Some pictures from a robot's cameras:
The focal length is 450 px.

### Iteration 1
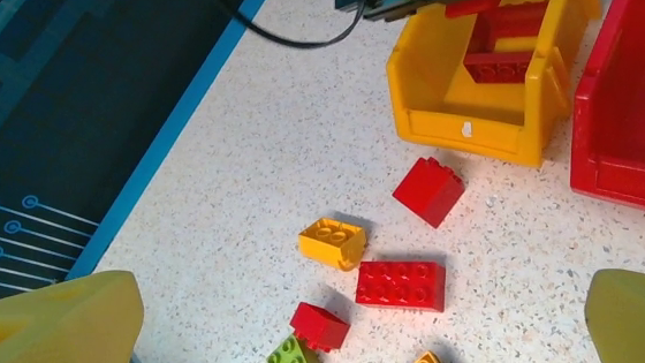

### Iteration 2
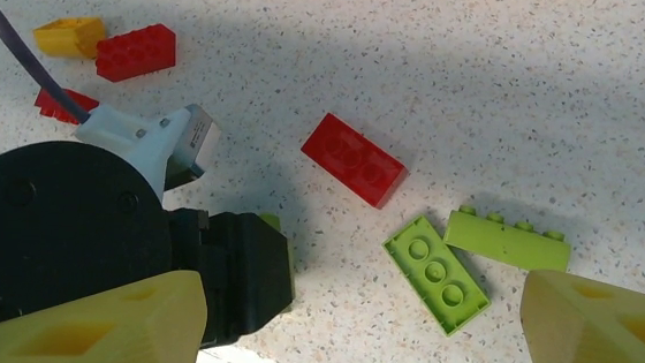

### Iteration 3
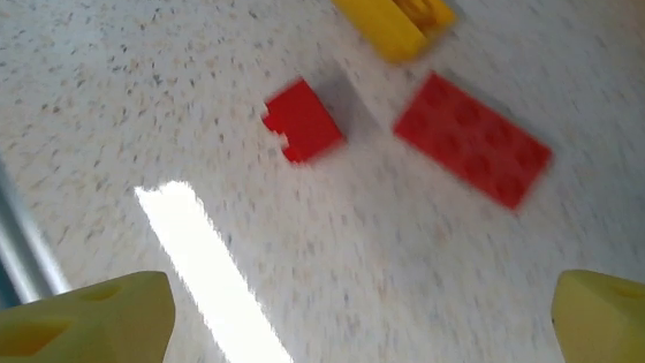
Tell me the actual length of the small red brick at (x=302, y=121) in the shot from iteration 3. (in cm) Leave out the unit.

3.1

